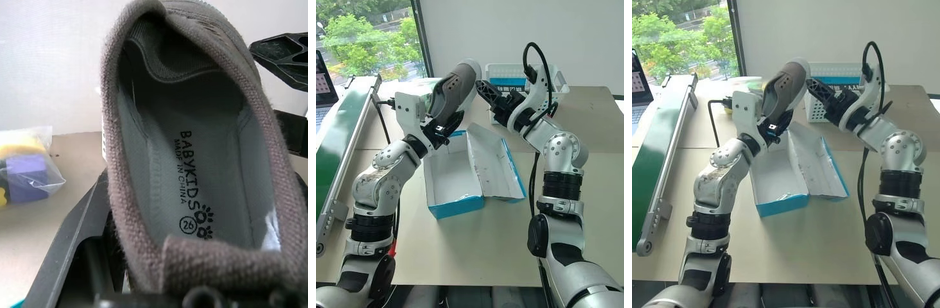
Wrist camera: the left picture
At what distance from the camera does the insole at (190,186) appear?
10.6 centimeters
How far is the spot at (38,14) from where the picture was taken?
39.3 centimeters
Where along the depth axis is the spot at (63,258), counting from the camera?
6.2 centimeters
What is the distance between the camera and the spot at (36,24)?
40.2 centimeters
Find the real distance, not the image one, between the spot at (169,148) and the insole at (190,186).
1.9 centimeters
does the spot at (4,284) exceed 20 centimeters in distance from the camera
Yes
